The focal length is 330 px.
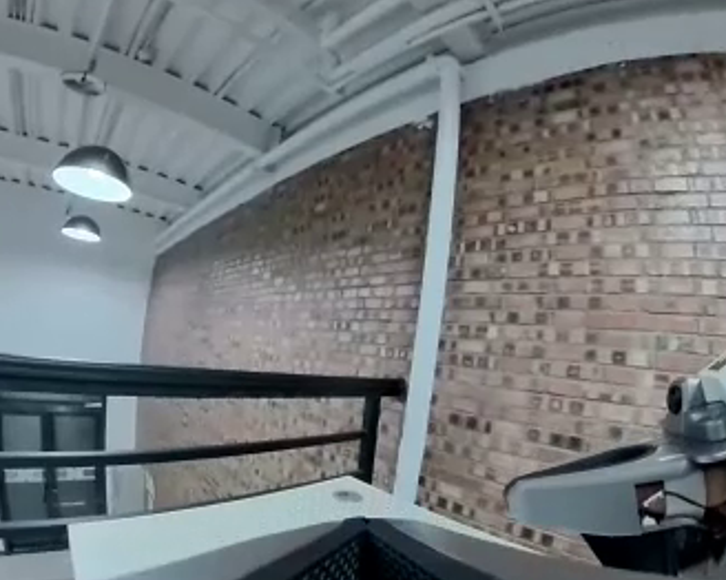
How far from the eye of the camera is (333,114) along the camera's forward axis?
2109 millimetres

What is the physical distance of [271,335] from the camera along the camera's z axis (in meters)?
2.312

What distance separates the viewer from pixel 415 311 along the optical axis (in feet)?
5.050

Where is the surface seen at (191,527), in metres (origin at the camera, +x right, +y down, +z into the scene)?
(-0.275, 0.360, 0.403)

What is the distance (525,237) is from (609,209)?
1.090 feet

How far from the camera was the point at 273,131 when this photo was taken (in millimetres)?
2973

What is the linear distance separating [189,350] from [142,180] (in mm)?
2295

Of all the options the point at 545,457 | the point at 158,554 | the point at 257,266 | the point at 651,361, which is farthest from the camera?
the point at 257,266

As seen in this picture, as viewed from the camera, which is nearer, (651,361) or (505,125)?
(651,361)

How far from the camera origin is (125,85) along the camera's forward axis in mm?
2016

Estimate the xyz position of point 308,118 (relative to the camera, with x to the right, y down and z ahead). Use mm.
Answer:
(-466, -1513, 2866)

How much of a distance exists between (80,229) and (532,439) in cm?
488.6

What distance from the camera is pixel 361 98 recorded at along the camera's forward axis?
6.358 ft

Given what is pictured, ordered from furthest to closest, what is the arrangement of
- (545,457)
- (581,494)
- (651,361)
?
(545,457)
(651,361)
(581,494)

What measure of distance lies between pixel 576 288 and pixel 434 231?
58.3cm

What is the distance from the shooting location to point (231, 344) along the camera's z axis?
271.4cm

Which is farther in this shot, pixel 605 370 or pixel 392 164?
pixel 392 164

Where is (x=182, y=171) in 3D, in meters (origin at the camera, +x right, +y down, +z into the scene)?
(-2.208, -1.537, 3.908)

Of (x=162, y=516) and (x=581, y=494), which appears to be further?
(x=162, y=516)

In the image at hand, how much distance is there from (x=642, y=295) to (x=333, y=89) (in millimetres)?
1931

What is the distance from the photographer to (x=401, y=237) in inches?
67.25

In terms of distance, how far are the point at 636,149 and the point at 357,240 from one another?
4.563 ft

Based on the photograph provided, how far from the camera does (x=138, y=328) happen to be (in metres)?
5.218
